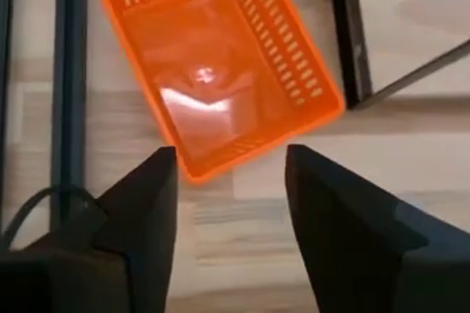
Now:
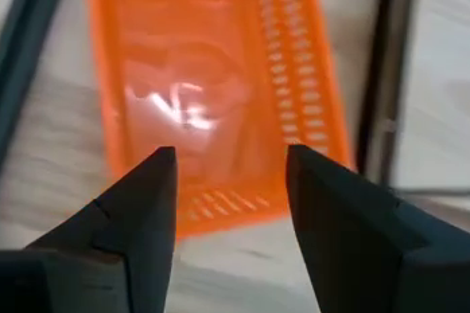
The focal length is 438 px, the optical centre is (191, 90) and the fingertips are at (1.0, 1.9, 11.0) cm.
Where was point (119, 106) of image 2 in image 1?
[158, 99]
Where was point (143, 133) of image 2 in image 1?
[180, 116]
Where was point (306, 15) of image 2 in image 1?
out of view
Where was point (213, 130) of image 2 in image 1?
[232, 98]
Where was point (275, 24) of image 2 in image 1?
[251, 2]
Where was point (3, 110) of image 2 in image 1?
[74, 124]
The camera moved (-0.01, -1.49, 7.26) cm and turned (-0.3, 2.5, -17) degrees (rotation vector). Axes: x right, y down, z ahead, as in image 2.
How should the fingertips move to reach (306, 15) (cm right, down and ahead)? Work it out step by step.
In image 1: out of view, so can't triangulate
Depth ≈ 22.9 cm
Right of the camera = (x - centre x) × depth / focal length = (306 - 191) × 22.9 / 438 = 6.0 cm
Down from the camera = (y - centre y) × depth / focal length = (15 - 90) × 22.9 / 438 = -3.9 cm
Offset = (right, down, depth) - fingertips = (6.0, -3.9, 22.9) - (1.0, 1.9, 11.0) = (5.0, -5.8, 11.9) cm
Between the fingers? no
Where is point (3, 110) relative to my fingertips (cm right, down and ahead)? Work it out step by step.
In image 1: (74, 124)
Lens distortion: small
Corrected for the turn = (74, 124) rotated by (0.3, -2.5, 17) degrees = (49, 83)
Parallax in x = 49 - 3 = 46 px
Pixels from centre = 49 - 191 = -142 px
Depth = (focal length × move right - pixels from centre × move ahead) / parallax = (438 × (-0.01) - (-142) × 7.26) / 46 = (-4.38 - (-1030.92)) / 46 = 1026.54 / 46 = 22.3 cm
Right of the camera = (x - centre x) × depth / focal length = (3 - 191) × 22.3 / 438 = -9.6 cm
Down from the camera = (y - centre y) × depth / focal length = (110 - 90) × 22.3 / 438 = 1.0 cm
Offset = (right, down, depth) - fingertips = (-9.6, 1.0, 22.3) - (1.0, 1.9, 11.0) = (-10.6, -0.9, 11.3) cm
Between the fingers? no
